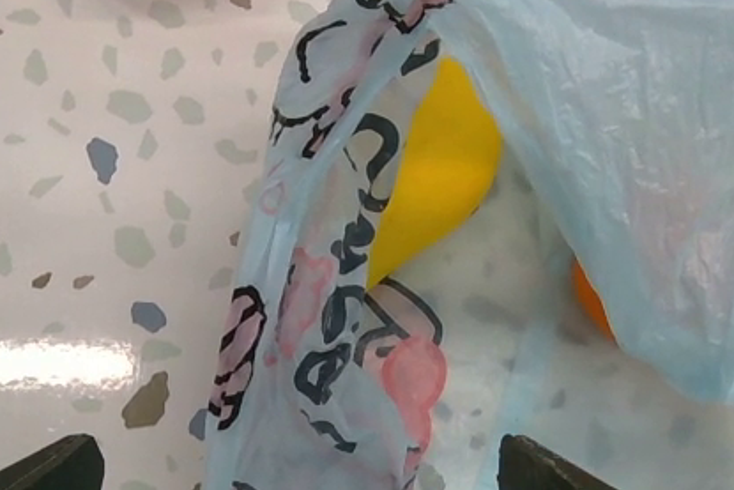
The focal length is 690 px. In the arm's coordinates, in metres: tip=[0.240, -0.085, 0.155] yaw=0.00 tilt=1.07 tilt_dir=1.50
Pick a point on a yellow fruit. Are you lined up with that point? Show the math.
Yellow fruit: at (439, 165)
Spot straight below the gripper: (259, 471)
Error right in the image: about 0.069 m
Error up in the image: about 0.125 m
Image right, in the arm's axes = (cos(yaw), sin(yaw)) = (cos(0.00), sin(0.00)) = (1.000, 0.000)
Image up, in the arm's axes = (-sin(yaw), cos(yaw)) = (0.000, 1.000)
Move = error right * image right + error up * image up = 0.069 * (1.000, 0.000) + 0.125 * (0.000, 1.000) = (0.069, 0.125) m
Goal = tip + move = (0.240, -0.085) + (0.069, 0.125) = (0.309, 0.040) m
Length of the move = sqrt(0.069^2 + 0.125^2) = 0.143 m
Lined up (within 0.02 m)? 0.143 >= 0.02, so no
